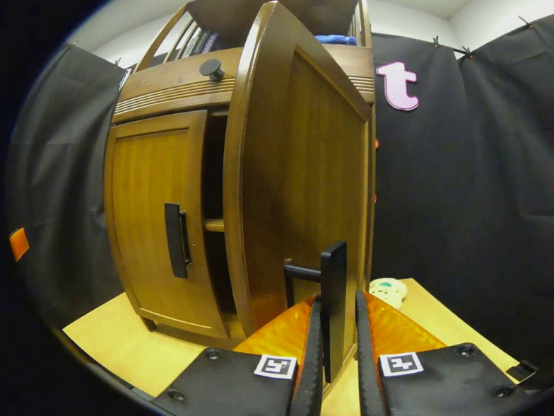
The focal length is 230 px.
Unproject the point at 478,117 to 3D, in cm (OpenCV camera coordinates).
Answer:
(96.2, -52.1, 69.2)

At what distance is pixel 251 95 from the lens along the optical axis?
0.121m

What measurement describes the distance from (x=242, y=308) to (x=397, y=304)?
2.112 feet

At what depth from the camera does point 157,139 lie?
375 millimetres

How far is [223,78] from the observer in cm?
34.4

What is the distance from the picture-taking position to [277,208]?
15.6 cm

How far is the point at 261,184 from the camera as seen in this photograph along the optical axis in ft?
0.462

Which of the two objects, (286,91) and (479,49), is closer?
(286,91)

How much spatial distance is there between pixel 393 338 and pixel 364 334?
14 mm

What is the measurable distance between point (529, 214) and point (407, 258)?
24.03 inches

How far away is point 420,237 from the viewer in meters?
0.826

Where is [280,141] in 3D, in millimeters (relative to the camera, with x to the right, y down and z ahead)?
(1, -53, 153)

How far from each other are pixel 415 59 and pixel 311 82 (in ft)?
3.814

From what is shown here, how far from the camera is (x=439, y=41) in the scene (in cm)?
73.4

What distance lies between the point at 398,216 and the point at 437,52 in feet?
3.716

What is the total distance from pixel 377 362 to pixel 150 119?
0.501 metres

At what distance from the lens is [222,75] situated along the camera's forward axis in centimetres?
33.9

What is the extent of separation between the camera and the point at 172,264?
0.352 m

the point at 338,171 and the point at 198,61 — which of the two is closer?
the point at 338,171

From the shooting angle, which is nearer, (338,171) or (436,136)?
(338,171)

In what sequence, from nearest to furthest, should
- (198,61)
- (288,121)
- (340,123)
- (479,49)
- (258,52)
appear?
(258,52)
(288,121)
(340,123)
(198,61)
(479,49)

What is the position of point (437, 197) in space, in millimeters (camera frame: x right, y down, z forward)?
(692, -45, 801)

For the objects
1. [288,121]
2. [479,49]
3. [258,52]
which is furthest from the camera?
[479,49]
